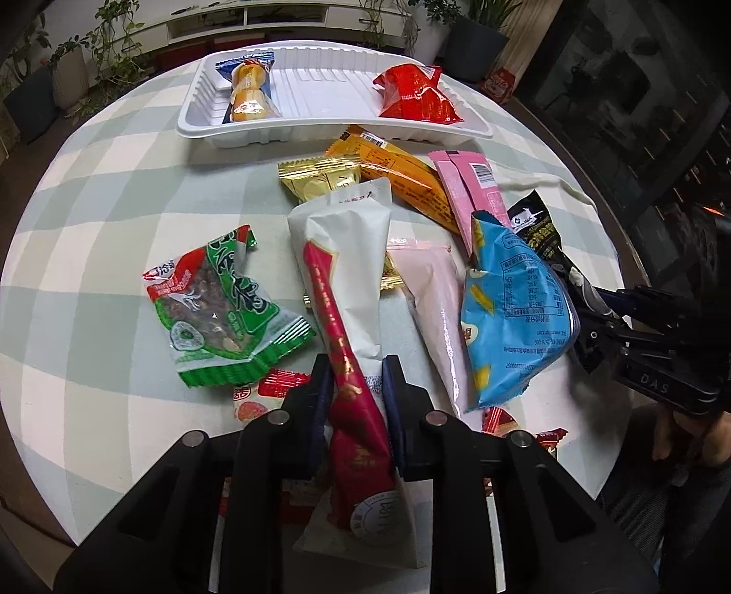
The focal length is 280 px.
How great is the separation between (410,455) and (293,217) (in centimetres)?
10.0

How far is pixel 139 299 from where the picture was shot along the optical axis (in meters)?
0.11

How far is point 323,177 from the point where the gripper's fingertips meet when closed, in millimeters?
101

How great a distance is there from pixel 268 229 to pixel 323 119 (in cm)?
8.4

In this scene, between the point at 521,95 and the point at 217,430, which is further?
the point at 521,95

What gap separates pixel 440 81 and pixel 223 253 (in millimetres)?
318

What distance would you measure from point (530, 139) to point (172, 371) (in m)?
0.46

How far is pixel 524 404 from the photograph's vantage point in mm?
130

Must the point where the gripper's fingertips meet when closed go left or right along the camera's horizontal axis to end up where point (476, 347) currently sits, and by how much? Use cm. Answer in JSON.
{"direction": "right", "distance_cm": 5.4}

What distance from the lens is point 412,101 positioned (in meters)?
0.20

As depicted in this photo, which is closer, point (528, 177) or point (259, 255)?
point (259, 255)

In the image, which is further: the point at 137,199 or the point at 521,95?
the point at 521,95

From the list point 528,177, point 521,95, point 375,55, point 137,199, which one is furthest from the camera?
point 521,95

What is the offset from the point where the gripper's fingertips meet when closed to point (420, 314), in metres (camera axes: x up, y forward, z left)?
(0.023, 0.009, -0.032)

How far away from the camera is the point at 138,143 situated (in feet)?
0.52

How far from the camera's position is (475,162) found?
176 millimetres

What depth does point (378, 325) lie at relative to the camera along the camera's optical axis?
113 mm

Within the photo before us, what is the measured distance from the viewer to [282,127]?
6.22 inches

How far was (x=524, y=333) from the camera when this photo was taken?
0.358 ft

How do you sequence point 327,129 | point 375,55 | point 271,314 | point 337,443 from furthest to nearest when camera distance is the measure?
point 375,55 → point 327,129 → point 271,314 → point 337,443

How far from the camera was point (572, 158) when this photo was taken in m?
1.56

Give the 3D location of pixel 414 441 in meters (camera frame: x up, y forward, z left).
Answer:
(-0.043, 0.072, -0.016)

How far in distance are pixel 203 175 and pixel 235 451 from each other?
0.534 feet

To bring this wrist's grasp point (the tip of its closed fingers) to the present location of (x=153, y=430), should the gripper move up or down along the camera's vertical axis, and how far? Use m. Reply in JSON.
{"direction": "down", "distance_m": 0.027}

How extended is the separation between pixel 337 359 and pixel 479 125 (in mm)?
261

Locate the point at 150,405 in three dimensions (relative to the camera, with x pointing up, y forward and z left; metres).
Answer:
(-0.051, 0.094, 0.093)

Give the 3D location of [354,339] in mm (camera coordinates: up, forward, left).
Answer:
(-19, 109, 1)
